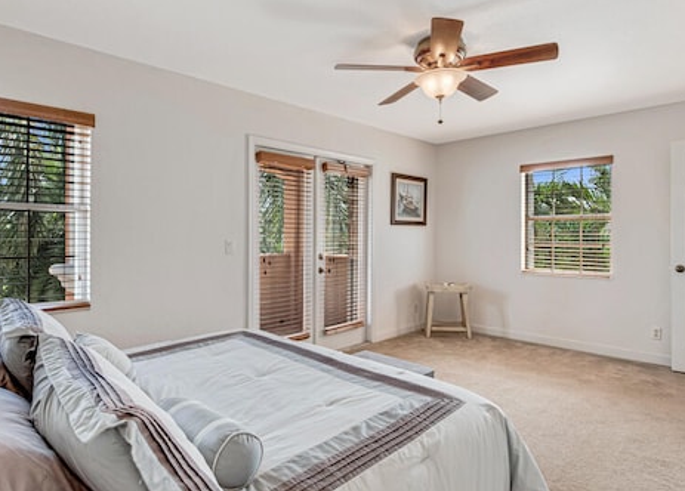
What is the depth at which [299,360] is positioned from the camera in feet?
7.01

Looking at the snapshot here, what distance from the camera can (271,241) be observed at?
3.93 meters

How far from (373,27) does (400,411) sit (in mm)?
2120

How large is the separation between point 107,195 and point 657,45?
374cm

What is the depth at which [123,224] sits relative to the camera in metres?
2.88

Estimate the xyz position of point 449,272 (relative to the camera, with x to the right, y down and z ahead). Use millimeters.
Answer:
(1381, 357, 5799)

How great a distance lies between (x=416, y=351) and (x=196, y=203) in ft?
8.94

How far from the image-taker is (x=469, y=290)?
17.6 feet

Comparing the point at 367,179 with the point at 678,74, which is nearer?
the point at 678,74

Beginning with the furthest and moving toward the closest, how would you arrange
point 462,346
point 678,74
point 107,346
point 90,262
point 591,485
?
1. point 462,346
2. point 678,74
3. point 90,262
4. point 591,485
5. point 107,346

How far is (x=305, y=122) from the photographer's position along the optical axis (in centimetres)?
412

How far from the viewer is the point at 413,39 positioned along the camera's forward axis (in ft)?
8.83

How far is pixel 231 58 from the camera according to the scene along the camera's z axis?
116 inches

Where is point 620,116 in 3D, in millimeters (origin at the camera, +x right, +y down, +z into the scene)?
(2764, -1298, 4512)

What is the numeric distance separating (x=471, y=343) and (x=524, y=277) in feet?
3.29

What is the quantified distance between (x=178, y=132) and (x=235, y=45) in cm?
83

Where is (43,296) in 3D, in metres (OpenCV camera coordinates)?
(-1.88, 0.32, 2.59)

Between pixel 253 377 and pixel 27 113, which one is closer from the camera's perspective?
pixel 253 377

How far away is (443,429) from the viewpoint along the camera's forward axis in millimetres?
1467

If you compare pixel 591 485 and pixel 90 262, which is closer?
pixel 591 485

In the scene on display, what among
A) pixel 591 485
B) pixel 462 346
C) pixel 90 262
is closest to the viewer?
pixel 591 485

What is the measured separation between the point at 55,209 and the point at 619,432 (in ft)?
12.6

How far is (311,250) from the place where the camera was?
168 inches
